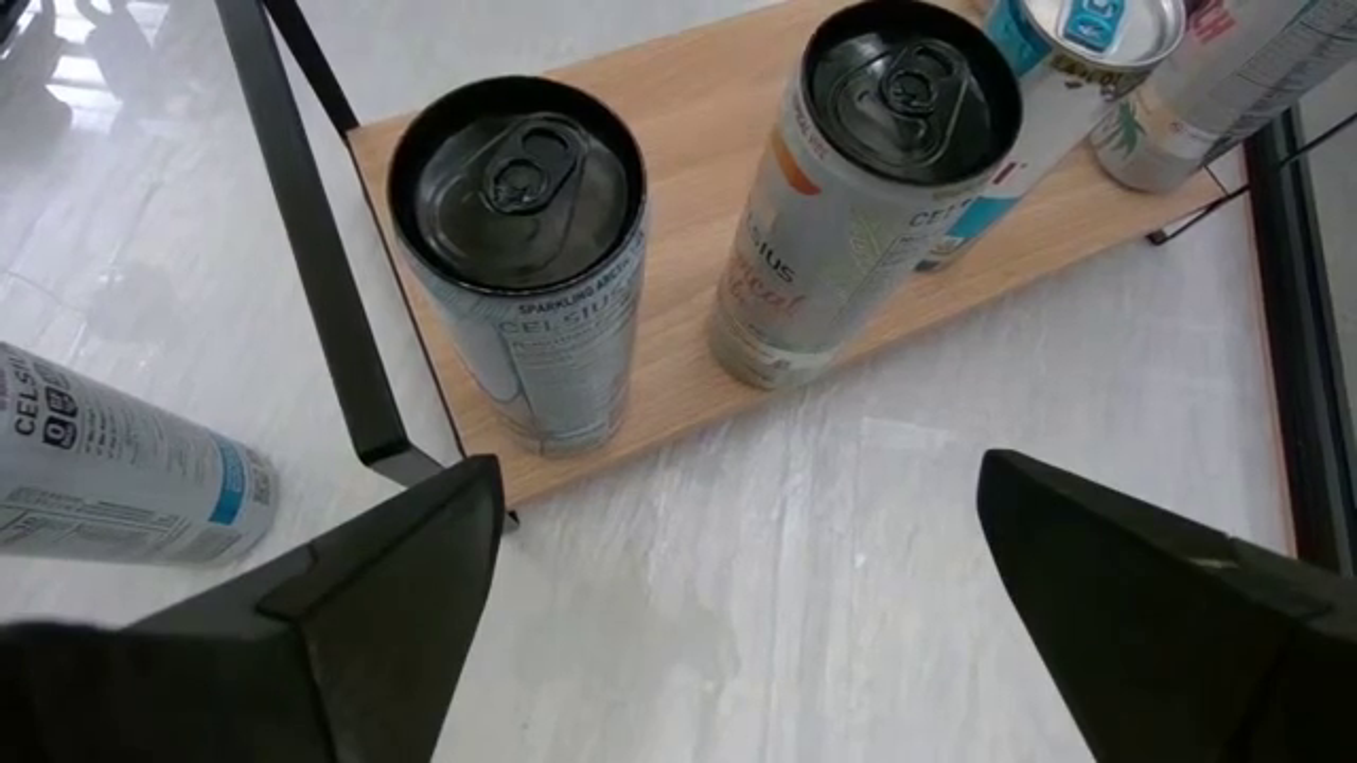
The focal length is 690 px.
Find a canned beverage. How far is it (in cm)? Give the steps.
Position in the image: (516, 189)
Endpoints: (414, 265), (641, 265)
Size in the image = 641 - 414 = 227 px
Real size ≈ 4.8 cm
Distance from the camera = focal length × real size / size in the image = 690 × 4.8 / 227 = 14.6 cm
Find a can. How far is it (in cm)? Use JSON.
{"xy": [130, 486], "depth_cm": 21.4}
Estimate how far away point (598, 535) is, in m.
0.319
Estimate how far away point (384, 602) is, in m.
0.069
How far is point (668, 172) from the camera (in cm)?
32.7
